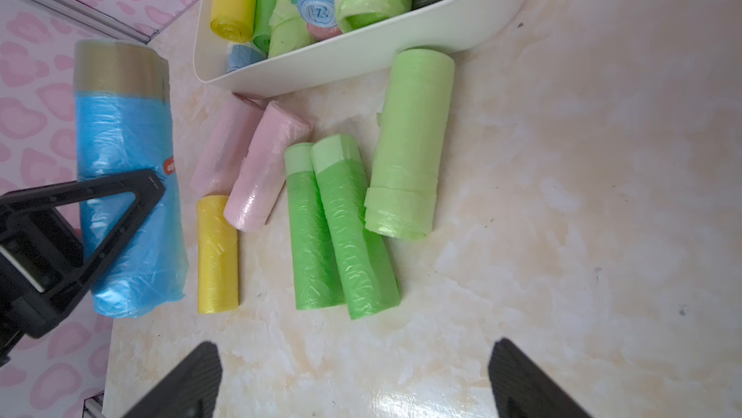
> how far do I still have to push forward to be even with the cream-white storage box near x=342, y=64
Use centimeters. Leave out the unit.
23.7
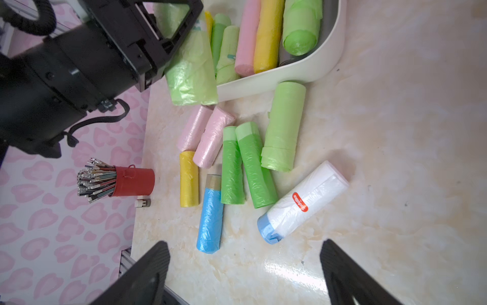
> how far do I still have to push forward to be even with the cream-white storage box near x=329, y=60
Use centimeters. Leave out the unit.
21.4
